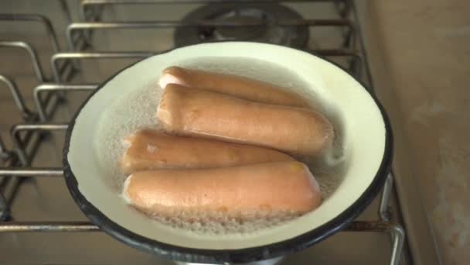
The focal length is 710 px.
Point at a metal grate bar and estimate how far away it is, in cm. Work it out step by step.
Pixel: (179, 23)
Edges: (66, 30), (349, 21)
Apparent size = √((349 − 66)² + (30 − 21)²) = 283 px
Real size ≈ 22.3 cm
Depth = focal length × real size ÷ apparent size = 710 × 22.3 ÷ 283 = 55.9 cm
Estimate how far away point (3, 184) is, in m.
0.495
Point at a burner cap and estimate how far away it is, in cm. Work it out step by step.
Pixel: (243, 32)
Edges: (178, 27), (307, 27)
Apparent size = 307 − 178 = 129 px
Real size ≈ 10.6 cm
Depth = focal length × real size ÷ apparent size = 710 × 10.6 ÷ 129 = 58.3 cm
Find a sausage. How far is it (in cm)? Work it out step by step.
Pixel: (225, 189)
Edges: (123, 191), (318, 187)
Apparent size = √((318 − 123)² + (191 − 187)²) = 195 px
Real size ≈ 10.5 cm
Depth = focal length × real size ÷ apparent size = 710 × 10.5 ÷ 195 = 38.2 cm
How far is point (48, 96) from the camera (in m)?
0.558
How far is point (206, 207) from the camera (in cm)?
38.6
